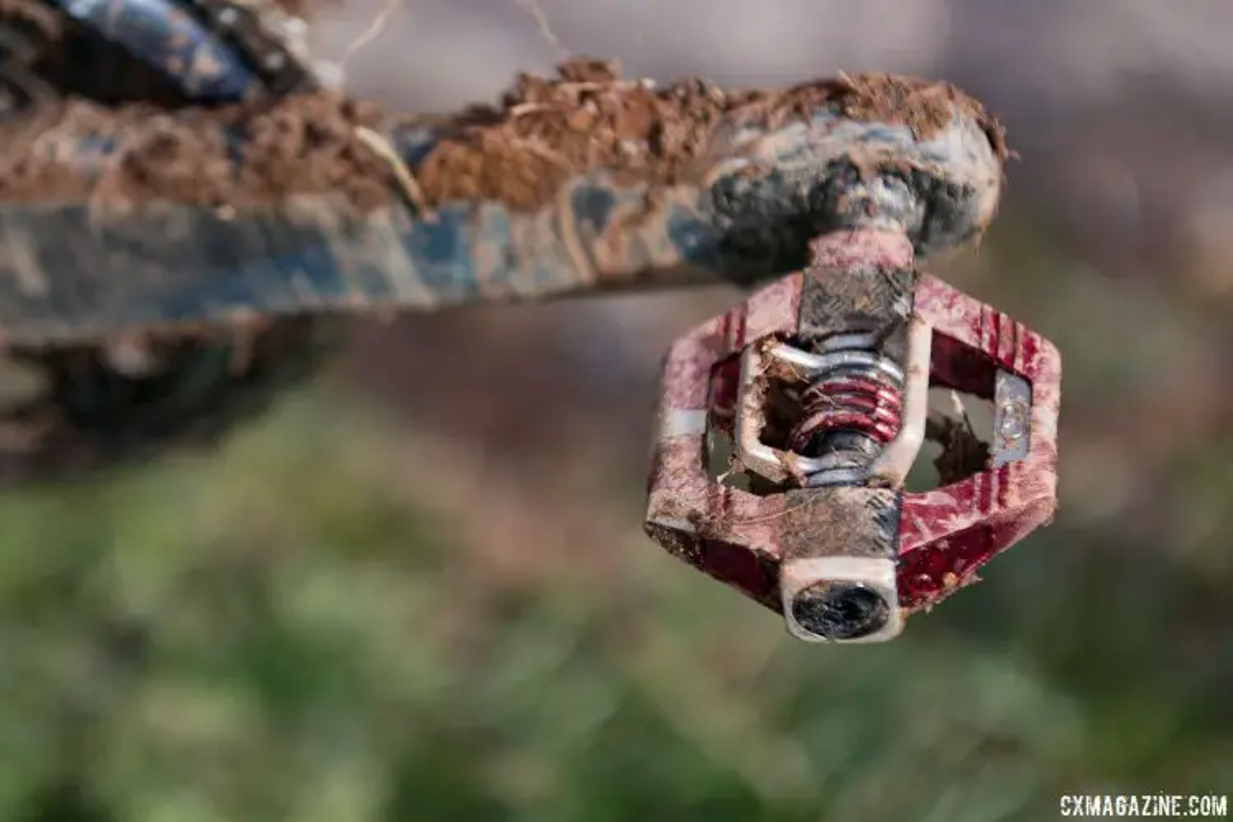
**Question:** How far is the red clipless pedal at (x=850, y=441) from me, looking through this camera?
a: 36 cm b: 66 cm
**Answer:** a

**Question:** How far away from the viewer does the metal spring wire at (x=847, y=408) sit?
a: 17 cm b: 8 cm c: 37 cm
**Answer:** c

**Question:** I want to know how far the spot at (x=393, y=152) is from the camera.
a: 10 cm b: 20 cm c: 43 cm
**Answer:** c

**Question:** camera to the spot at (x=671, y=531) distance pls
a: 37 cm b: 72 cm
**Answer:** a

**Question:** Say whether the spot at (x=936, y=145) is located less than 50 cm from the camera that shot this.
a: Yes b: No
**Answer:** a

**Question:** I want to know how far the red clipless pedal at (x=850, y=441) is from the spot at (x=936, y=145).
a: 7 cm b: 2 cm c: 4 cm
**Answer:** a

